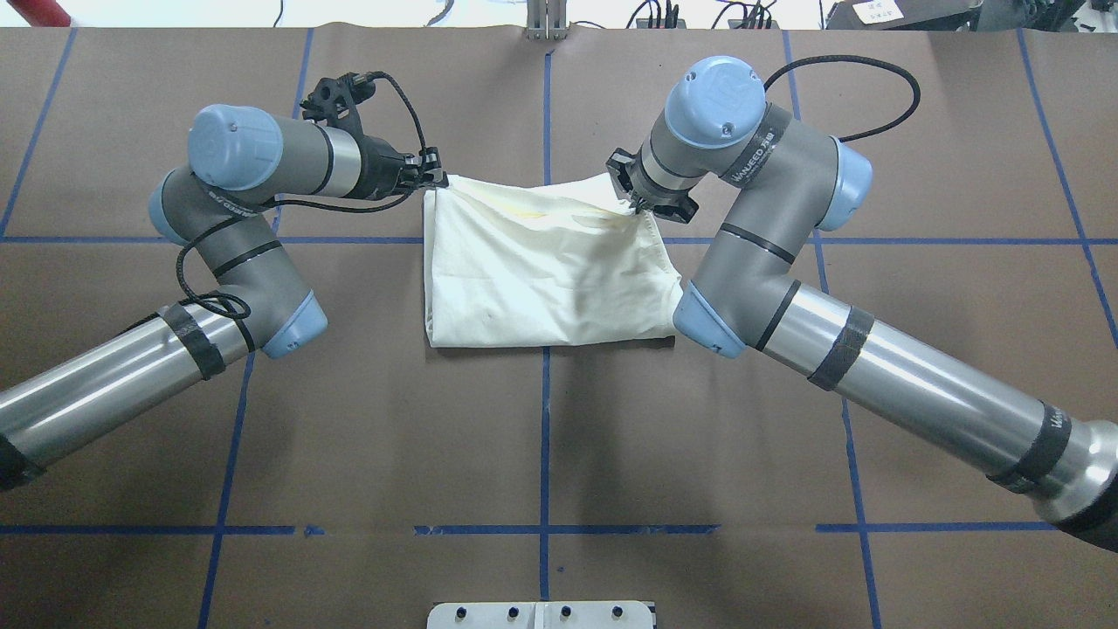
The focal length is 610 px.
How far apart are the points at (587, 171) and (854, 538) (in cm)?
62.3
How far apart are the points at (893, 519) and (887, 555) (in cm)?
4.4
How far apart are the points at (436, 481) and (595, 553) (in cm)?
21.8
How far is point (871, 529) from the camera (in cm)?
76.3
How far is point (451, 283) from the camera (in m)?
0.825
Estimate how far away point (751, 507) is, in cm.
76.7
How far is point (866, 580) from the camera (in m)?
0.739
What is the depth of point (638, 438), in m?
0.796
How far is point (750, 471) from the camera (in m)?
0.787
